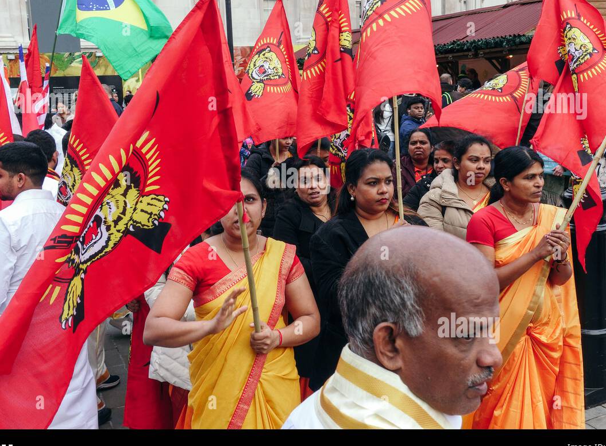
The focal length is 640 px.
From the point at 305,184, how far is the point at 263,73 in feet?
7.40

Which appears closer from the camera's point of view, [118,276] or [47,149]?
[118,276]

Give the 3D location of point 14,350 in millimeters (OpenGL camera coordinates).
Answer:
(-885, -391, -1968)

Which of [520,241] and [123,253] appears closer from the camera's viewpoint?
[123,253]

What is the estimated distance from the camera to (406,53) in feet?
11.9

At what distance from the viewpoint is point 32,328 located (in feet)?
6.72

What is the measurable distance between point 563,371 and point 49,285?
2.66 m

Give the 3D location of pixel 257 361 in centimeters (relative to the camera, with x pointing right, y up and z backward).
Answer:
(-20, -59, -274)

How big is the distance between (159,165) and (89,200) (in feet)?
1.02

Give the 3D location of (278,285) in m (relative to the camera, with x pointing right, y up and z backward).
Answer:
(-0.11, -0.28, -2.84)

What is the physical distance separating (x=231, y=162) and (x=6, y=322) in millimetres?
961

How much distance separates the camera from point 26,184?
3.55 metres

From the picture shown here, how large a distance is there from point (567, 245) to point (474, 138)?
1161mm

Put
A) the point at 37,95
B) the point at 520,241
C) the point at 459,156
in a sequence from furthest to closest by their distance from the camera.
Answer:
the point at 37,95 > the point at 459,156 > the point at 520,241

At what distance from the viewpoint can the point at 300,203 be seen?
407 cm

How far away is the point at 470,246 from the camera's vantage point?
1447mm

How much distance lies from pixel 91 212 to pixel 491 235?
2028mm

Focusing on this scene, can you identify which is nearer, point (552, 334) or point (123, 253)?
point (123, 253)

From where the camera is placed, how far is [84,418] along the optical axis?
3.10m

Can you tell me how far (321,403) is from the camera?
1.42 meters

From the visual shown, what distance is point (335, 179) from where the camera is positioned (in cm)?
554

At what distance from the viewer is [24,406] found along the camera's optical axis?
6.63ft

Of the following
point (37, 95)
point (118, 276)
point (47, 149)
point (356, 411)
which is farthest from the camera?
point (37, 95)
